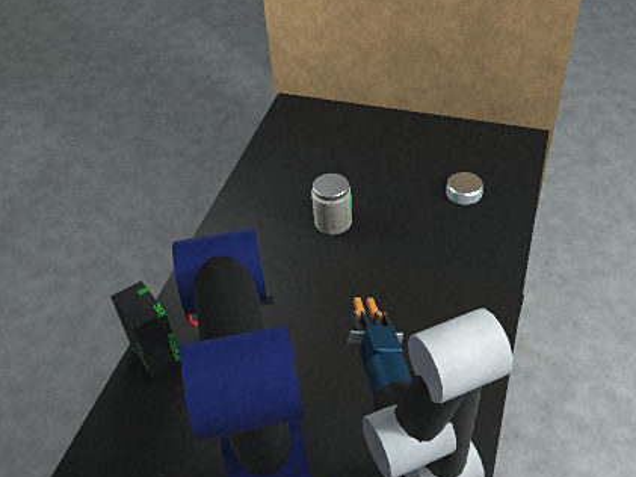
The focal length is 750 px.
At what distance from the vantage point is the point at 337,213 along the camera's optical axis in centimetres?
164.6

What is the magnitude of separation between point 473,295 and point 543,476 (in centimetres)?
68.0

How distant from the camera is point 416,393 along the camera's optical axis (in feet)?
3.110

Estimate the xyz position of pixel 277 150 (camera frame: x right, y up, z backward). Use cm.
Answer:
(-10.3, 22.5, -192.8)

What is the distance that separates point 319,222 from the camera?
168.0 cm

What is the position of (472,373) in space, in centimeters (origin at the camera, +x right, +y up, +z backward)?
(18.6, -16.3, -88.6)

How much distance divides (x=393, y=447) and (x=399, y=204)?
2.866ft

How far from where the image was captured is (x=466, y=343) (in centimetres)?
88.9

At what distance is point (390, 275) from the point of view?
1.596m

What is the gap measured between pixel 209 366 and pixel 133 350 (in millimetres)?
754

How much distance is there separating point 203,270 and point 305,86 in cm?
115.1

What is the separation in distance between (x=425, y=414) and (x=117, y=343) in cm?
157.2

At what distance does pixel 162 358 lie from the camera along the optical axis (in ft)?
4.637

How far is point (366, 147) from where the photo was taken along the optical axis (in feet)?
6.288

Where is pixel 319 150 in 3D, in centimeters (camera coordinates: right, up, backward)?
(0.4, 22.5, -191.9)

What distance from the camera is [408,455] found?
3.175 ft

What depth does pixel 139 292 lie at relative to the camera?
4.550 ft
